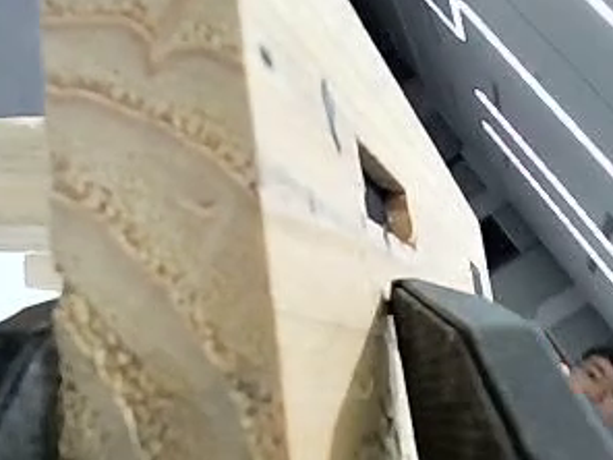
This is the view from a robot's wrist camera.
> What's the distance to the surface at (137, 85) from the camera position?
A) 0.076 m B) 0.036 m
A
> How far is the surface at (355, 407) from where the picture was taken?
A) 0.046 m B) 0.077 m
B
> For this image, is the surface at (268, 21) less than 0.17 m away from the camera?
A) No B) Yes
B
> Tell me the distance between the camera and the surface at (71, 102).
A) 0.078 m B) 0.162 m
A
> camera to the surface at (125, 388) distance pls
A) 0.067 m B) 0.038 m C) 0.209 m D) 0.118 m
A
